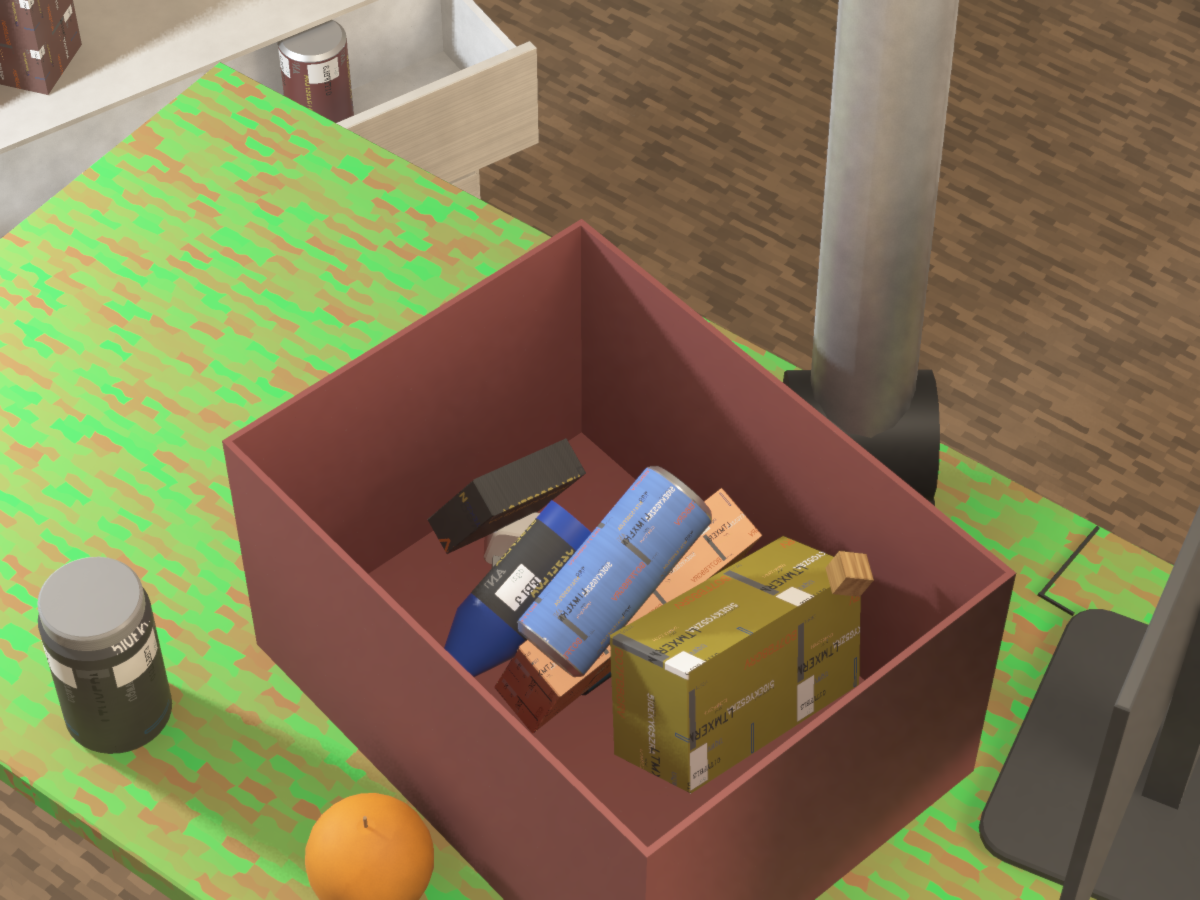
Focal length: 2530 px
### What depth does the camera see the hex key @ (1062, 570) at (centimeters)?
180 cm

### Say the depth of pixel (746, 685). In centimeters, please.
156 cm

### Straight-line distance, the hex key @ (1062, 570) to the box @ (506, 495) (centimeters)?
41 cm

### What's the camera's distance to the cube @ (849, 574) (centimeters)?
158 cm

